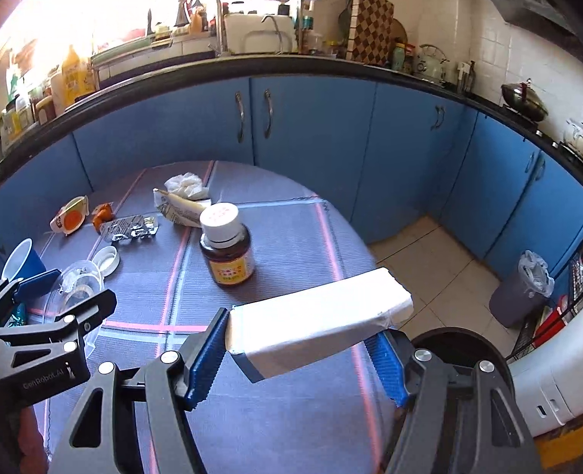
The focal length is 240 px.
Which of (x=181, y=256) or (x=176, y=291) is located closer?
(x=176, y=291)

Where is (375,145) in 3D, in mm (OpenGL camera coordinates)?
(269, 301, -690)

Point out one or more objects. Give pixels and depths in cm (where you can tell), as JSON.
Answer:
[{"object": "grey bagged bin", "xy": [522, 288]}, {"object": "dark round bin", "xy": [461, 357], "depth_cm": 24.5}, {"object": "long white carton", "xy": [319, 320], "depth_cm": 9.3}]

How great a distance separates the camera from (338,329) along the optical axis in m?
0.088

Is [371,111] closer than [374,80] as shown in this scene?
No

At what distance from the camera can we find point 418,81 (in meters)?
0.592

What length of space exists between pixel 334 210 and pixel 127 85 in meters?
0.429

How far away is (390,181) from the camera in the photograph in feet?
2.799

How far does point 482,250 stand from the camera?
3.202 ft

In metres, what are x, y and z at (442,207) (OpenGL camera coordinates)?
(0.886, 0.185, -1.176)

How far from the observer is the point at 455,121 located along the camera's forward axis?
2.729 ft

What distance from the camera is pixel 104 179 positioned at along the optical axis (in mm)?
355

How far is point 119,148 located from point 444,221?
1.504 m

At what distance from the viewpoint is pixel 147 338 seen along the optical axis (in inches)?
6.39

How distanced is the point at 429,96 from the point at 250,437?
98.7 cm

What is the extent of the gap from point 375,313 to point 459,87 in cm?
167.3

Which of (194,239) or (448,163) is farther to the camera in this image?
(448,163)

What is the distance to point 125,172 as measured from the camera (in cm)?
37.5
